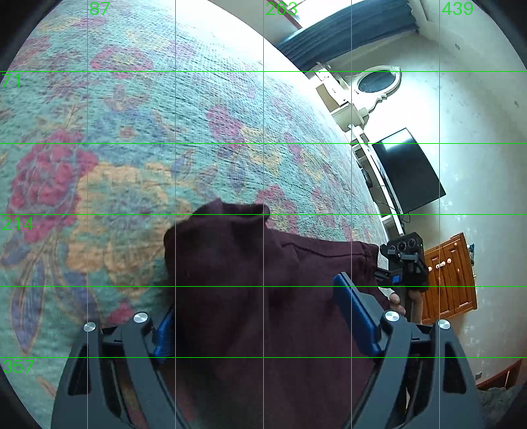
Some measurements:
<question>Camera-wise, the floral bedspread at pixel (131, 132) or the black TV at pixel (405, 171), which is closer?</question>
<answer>the floral bedspread</answer>
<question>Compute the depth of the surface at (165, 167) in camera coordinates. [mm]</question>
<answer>~110 millimetres</answer>
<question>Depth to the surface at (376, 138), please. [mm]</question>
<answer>~2062 millimetres</answer>
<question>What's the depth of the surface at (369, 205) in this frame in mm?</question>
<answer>~621 millimetres</answer>
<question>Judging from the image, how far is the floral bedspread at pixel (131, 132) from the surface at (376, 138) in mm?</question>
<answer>~2641 millimetres</answer>
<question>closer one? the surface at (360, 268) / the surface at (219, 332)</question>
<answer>the surface at (219, 332)</answer>
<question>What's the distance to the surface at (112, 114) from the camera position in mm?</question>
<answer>~88 millimetres</answer>
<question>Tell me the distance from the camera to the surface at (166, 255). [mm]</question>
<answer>~85 millimetres</answer>
